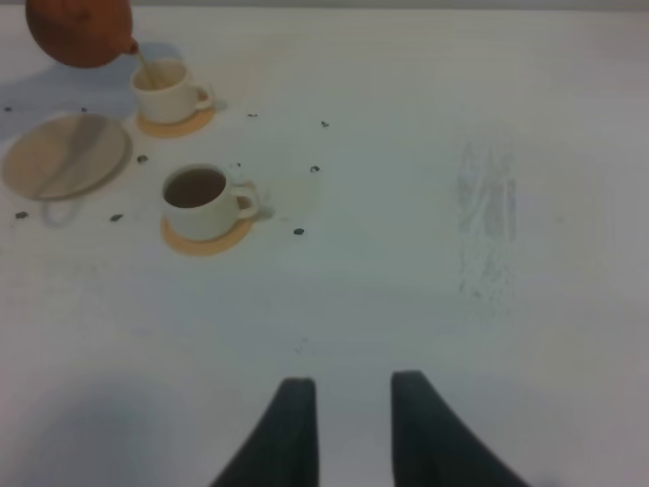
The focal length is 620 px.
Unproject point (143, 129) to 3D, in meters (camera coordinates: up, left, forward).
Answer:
(0.108, 0.172, 0.582)

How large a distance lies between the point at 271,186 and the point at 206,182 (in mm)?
63

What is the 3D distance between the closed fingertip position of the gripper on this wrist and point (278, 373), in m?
0.286

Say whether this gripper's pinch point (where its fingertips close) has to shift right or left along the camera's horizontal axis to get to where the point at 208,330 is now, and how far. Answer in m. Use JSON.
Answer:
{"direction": "left", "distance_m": 0.084}

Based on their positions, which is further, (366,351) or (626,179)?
(626,179)

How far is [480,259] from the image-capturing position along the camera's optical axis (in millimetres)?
447

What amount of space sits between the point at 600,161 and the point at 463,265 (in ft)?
0.522

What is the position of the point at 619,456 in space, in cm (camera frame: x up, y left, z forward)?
(-11.7, -16.3, 34.7)

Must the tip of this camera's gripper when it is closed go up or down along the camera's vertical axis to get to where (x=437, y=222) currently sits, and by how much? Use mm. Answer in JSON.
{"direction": "up", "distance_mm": 47}

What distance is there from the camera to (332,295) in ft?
1.431

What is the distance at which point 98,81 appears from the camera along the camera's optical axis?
645 mm

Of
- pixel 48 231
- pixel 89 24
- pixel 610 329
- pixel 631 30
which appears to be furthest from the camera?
pixel 631 30

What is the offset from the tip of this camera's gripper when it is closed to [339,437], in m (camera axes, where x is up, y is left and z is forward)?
(-0.084, -0.005, 0.247)

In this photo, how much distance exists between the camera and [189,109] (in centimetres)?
57.3

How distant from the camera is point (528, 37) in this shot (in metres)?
0.632

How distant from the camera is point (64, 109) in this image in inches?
24.31

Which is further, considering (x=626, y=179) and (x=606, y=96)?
(x=606, y=96)

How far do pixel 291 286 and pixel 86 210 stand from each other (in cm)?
19.7

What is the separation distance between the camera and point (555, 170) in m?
0.501

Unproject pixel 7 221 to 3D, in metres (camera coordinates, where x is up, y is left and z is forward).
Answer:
(0.019, 0.264, 0.516)

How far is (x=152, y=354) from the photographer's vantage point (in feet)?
1.369

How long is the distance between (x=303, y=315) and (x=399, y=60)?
12.58 inches

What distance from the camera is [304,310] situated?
43.0 centimetres

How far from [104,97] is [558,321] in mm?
476

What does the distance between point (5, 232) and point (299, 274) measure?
24.9 cm

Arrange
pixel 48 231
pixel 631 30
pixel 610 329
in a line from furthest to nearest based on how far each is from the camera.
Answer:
1. pixel 631 30
2. pixel 48 231
3. pixel 610 329

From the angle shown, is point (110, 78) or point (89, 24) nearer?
point (89, 24)
